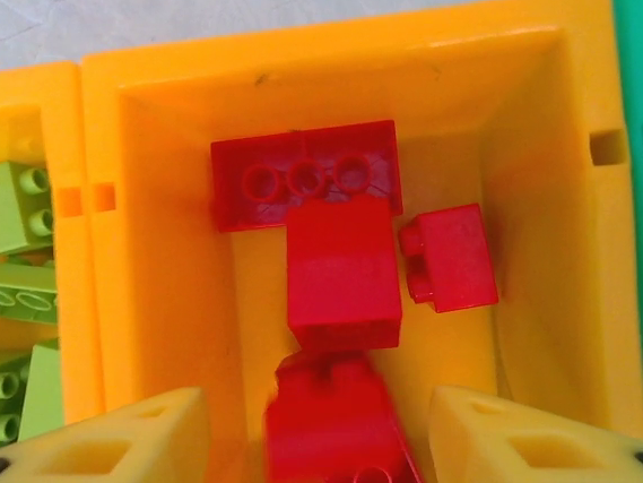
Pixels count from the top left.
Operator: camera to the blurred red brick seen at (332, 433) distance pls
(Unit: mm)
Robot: That's 131 mm.
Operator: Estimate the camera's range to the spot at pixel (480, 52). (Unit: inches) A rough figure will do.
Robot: Close to 4 in.
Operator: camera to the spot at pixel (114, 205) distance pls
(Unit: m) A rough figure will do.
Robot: Looks like 0.10 m.
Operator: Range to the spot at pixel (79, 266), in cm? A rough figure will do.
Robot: About 10 cm.
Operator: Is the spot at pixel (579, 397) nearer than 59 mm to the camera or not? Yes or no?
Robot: No.
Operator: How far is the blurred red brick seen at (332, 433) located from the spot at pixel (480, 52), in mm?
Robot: About 109 mm.
